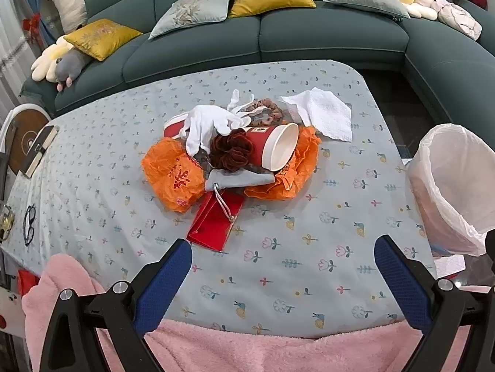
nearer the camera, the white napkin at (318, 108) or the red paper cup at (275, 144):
red paper cup
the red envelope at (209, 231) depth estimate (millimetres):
302
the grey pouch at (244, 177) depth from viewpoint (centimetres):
31.3
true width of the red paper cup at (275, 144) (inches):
2.7
